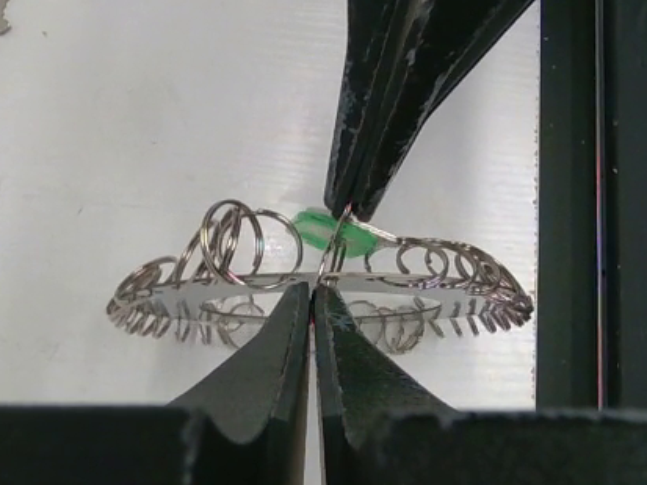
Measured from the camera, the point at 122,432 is 33 mm away.
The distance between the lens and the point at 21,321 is 289 mm.
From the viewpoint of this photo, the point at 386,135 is 121 mm away.
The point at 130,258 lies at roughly 295 mm from the camera.
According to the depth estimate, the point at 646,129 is 311 mm from the camera.
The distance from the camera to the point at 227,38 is 317 mm.
